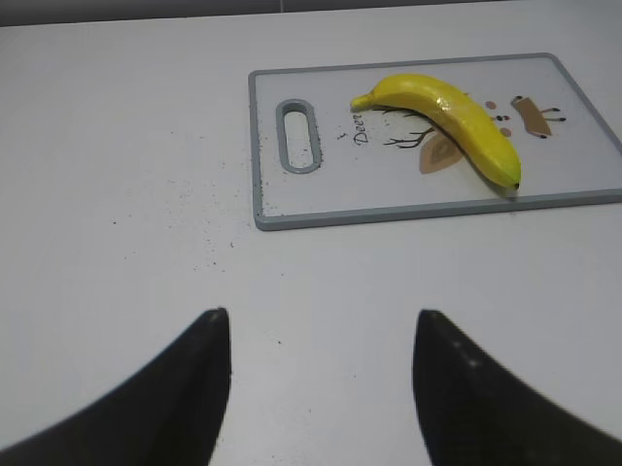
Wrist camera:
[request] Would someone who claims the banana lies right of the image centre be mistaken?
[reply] No
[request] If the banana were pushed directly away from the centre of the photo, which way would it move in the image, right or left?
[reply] Right
